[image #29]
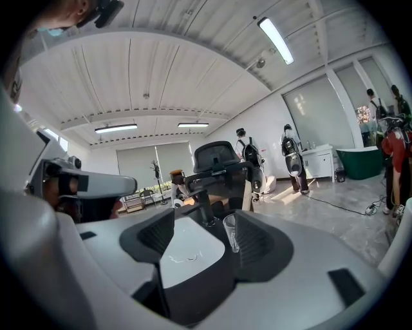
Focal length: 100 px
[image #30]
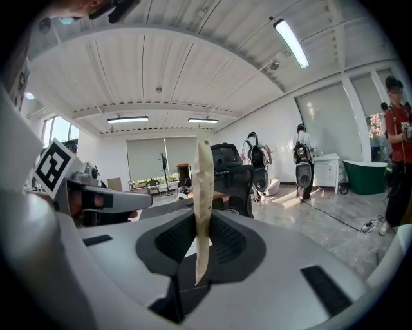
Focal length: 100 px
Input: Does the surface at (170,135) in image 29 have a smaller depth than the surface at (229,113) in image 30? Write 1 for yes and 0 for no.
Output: 0
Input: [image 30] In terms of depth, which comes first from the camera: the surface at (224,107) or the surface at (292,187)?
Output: surface at (292,187)
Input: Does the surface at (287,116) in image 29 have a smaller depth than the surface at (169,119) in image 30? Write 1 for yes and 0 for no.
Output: 1
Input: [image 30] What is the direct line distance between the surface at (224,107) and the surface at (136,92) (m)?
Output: 2.65
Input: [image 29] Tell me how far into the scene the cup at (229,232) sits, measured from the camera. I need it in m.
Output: 0.24
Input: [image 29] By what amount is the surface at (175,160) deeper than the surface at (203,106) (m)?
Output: 1.61
